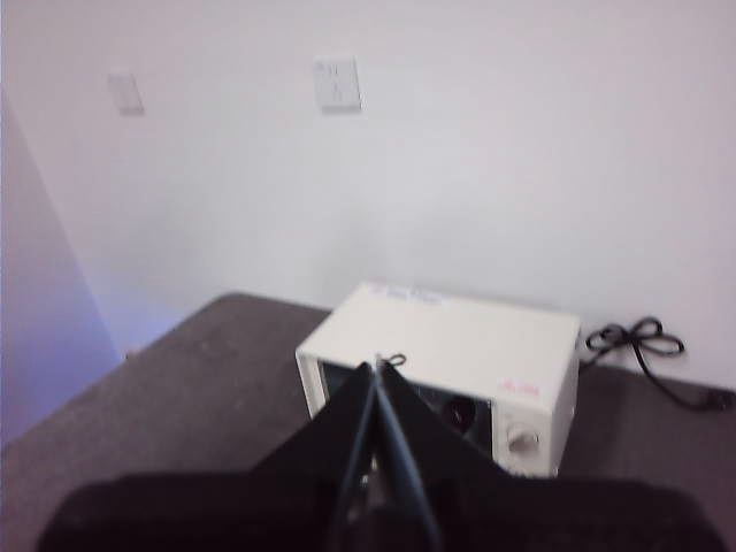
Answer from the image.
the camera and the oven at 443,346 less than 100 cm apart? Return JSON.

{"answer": true}

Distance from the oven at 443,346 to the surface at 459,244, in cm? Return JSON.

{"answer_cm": 32.1}

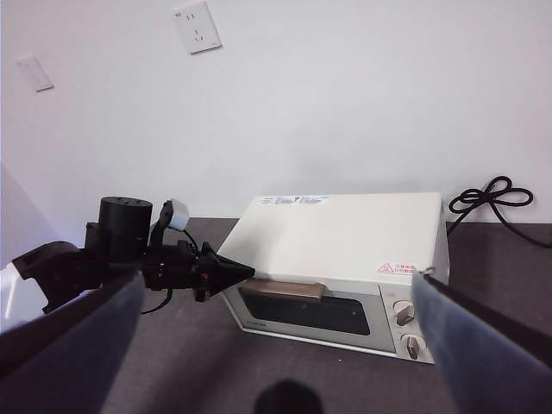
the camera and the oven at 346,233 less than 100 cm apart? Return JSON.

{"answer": true}

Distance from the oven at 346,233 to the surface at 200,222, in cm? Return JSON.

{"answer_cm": 65.6}

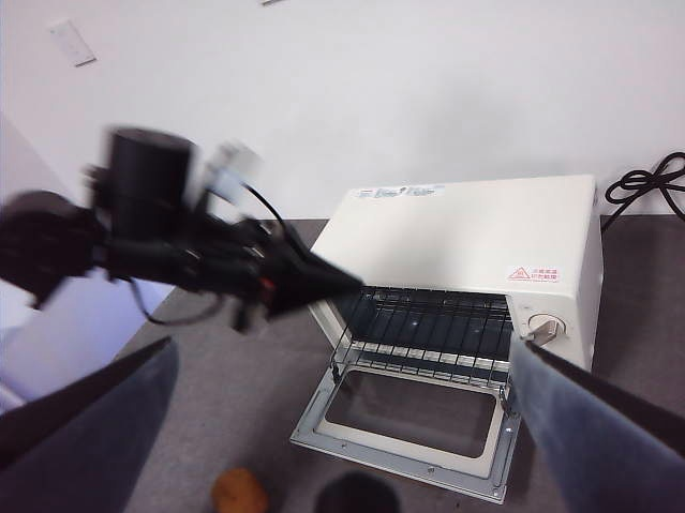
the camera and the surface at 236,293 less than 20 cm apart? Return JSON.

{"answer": false}

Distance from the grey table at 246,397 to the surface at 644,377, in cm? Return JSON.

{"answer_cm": 57.9}

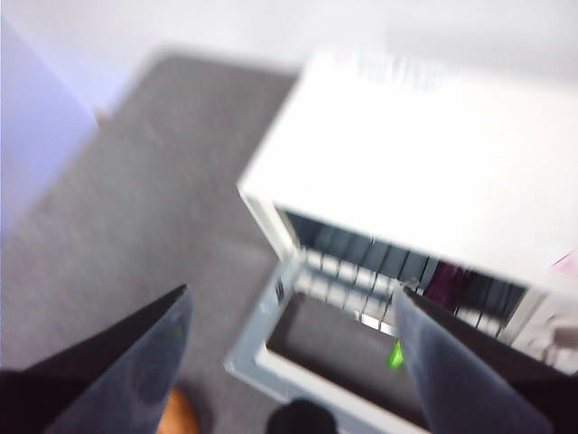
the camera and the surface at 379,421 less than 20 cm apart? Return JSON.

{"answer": false}

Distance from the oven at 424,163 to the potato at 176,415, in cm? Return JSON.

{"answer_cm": 39.2}

